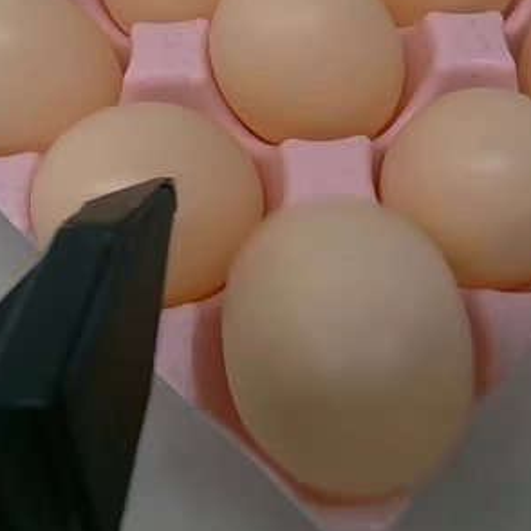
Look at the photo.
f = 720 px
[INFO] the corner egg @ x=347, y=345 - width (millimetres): 37
